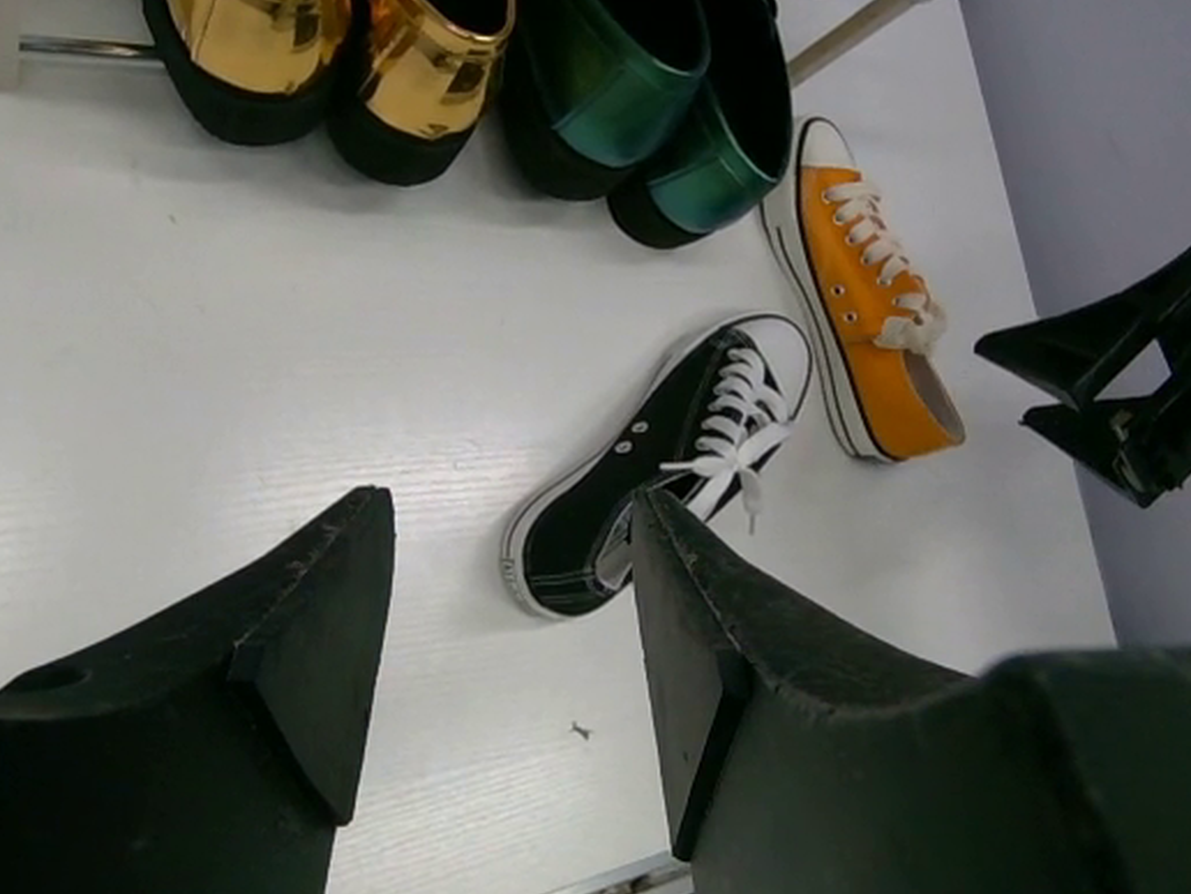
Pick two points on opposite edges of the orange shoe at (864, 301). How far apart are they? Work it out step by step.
Real size ≈ 23.9 cm
Edges: (805, 121), (915, 455)
Apparent size = √((915 - 805)² + (455 - 121)²) = 352 px
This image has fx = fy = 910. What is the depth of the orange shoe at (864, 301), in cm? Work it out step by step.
Distance = focal length · real size / apparent size = 910 · 23.9 / 352 = 61.8 cm
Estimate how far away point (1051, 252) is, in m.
0.835
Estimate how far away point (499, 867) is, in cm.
43.1
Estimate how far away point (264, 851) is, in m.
0.082
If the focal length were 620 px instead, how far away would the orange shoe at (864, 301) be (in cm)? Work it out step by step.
Distance = focal length · real size / apparent size = 620 · 23.9 / 352 = 42.1 cm
